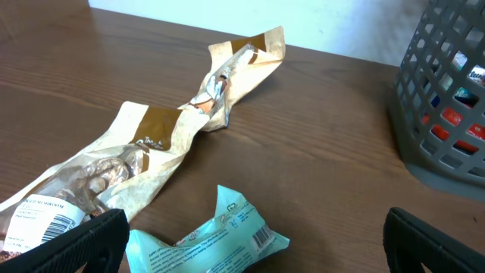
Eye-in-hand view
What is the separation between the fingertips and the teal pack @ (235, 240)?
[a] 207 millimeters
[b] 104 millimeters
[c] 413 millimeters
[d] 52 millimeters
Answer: b
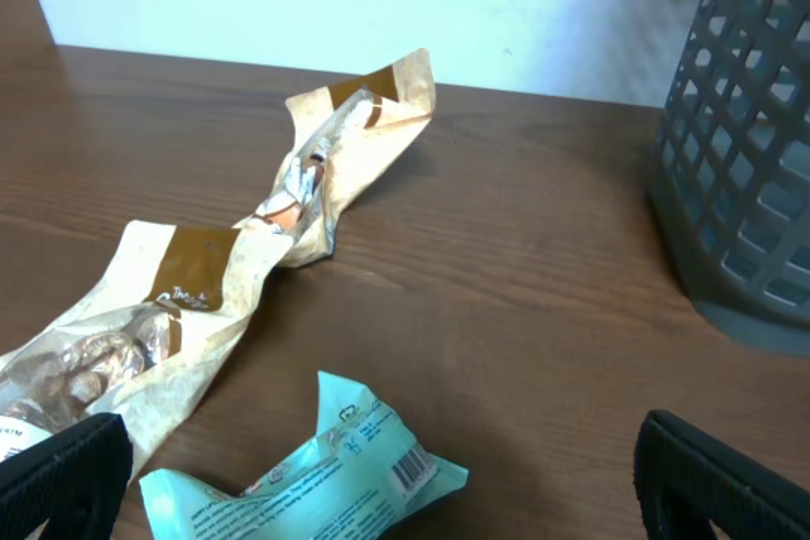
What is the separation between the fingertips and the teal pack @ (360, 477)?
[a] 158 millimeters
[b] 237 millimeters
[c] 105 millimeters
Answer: c
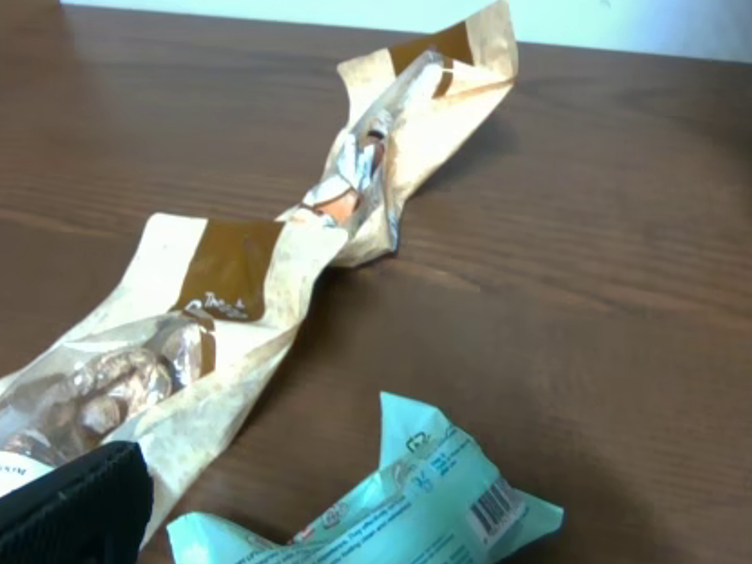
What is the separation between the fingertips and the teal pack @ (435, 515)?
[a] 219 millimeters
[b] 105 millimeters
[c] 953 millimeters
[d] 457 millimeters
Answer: b
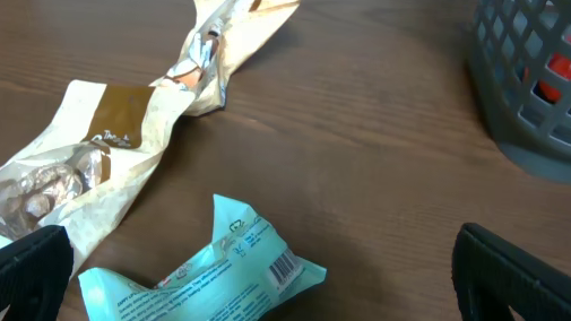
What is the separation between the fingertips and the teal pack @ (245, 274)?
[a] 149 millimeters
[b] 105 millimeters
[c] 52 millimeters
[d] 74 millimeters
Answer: b
